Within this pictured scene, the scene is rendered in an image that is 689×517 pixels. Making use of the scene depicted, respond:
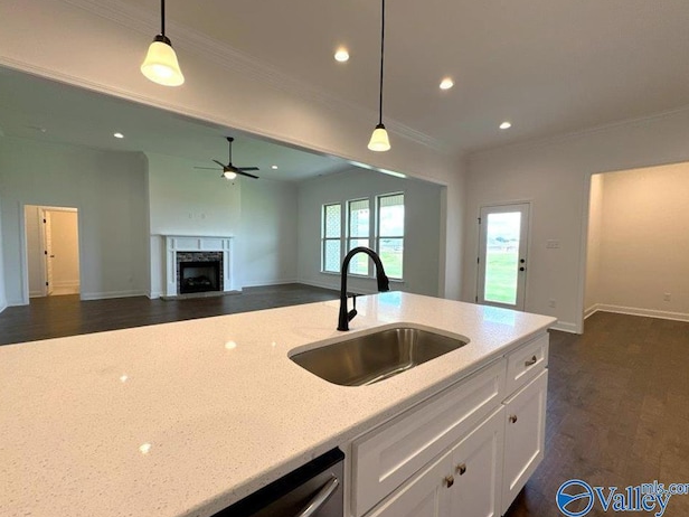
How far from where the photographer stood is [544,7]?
228 cm

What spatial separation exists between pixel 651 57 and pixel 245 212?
796 cm

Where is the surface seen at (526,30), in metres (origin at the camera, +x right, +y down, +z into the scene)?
(1.47, -1.84, 2.51)

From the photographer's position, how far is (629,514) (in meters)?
1.56

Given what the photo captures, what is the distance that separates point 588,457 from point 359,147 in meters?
3.64

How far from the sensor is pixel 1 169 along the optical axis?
5.48 meters

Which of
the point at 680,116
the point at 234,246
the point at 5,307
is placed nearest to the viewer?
the point at 680,116

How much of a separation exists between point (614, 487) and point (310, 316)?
193 centimetres

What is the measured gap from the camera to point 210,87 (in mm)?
2746

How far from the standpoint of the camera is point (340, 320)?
1384 mm

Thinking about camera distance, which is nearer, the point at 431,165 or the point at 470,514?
the point at 470,514

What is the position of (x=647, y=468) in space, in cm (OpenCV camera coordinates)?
(179, 125, 182)

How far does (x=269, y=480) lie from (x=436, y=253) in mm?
5788

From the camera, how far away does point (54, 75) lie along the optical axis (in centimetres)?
205

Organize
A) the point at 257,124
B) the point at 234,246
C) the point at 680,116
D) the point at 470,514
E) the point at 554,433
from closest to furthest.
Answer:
the point at 470,514 → the point at 554,433 → the point at 257,124 → the point at 680,116 → the point at 234,246

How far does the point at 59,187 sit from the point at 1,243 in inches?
54.4

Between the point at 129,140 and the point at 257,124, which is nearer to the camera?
the point at 257,124

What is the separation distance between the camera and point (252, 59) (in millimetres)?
2927

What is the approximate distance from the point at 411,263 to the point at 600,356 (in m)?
3.43

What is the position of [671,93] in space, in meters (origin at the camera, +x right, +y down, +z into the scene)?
(3.59, -1.81, 3.43)

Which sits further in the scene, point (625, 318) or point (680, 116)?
point (625, 318)

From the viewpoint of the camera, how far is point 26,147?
18.6 ft

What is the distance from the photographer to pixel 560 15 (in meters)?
2.34
